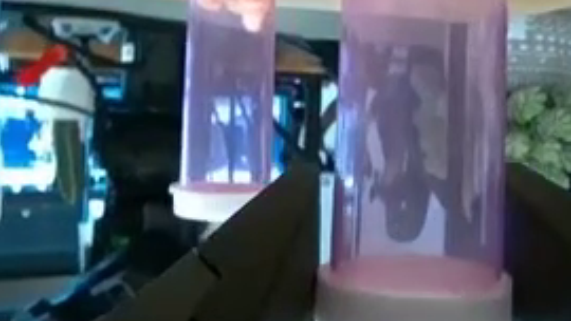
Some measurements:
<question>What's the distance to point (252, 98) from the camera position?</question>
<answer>178 mm</answer>
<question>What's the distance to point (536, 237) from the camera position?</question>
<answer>88 mm</answer>
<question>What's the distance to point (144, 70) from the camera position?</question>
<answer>561 mm</answer>
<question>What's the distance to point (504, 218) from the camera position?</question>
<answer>93 mm</answer>
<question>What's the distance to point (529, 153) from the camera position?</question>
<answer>449 mm</answer>
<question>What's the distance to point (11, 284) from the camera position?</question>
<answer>3611 mm</answer>
